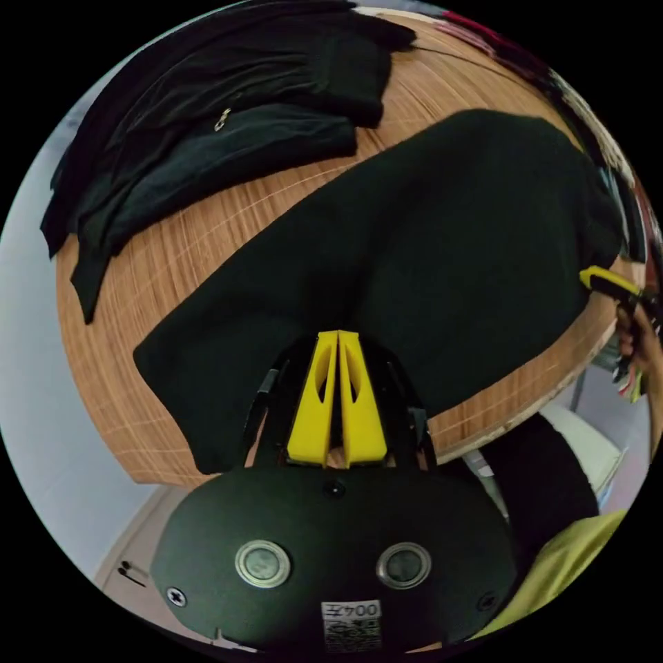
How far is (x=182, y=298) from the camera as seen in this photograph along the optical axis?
0.227m

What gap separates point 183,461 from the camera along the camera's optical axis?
298 mm

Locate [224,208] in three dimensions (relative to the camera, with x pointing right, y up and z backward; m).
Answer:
(-0.142, 0.169, -0.196)

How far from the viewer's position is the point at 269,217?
0.198 meters

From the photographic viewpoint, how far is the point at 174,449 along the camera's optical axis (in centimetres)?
29.5

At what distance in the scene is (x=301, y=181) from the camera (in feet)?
0.612

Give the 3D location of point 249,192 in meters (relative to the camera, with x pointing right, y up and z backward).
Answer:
(-0.105, 0.183, -0.191)

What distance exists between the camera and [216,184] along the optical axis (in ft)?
0.574

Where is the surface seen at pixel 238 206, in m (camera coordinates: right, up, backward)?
(-0.120, 0.166, -0.195)

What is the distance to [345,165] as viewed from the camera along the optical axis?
17.9 cm

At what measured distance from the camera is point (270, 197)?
7.57 inches

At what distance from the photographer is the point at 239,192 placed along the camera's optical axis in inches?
7.51
